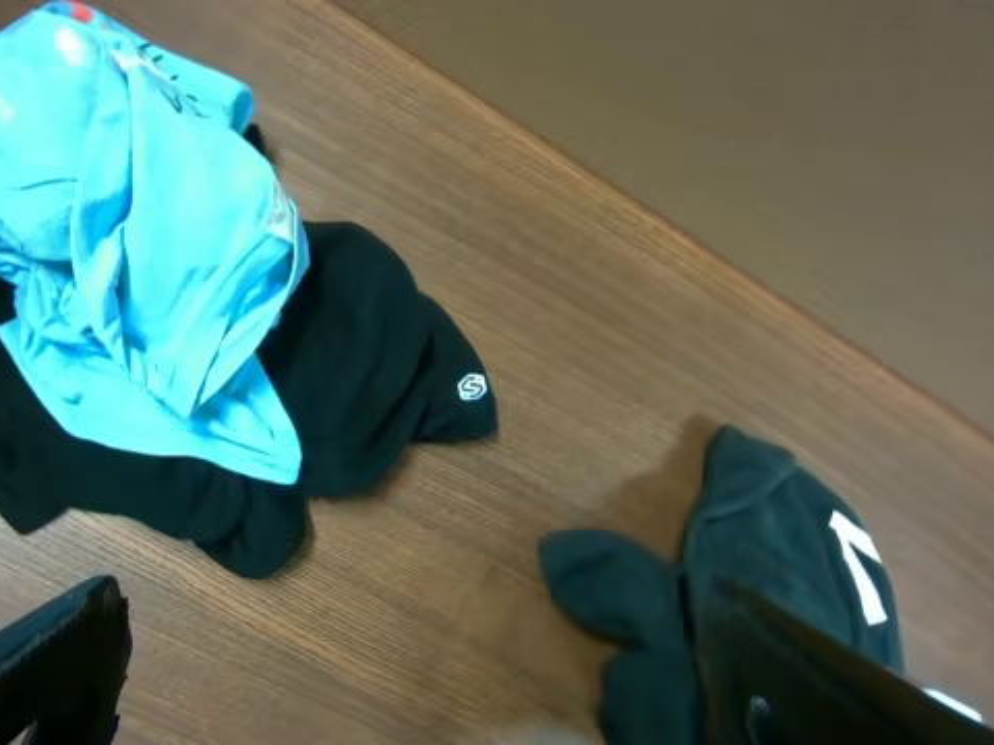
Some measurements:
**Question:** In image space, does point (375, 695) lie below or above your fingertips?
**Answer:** below

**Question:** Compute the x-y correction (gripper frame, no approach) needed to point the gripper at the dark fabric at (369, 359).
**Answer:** left by 0.029 m, then down by 0.095 m

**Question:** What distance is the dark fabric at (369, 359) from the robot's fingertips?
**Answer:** ~0.307 m

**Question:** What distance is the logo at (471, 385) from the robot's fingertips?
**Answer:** ~0.335 m

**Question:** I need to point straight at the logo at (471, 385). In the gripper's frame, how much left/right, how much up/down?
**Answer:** right by 0.033 m, then down by 0.123 m

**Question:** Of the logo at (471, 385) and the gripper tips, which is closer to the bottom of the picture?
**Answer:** the gripper tips

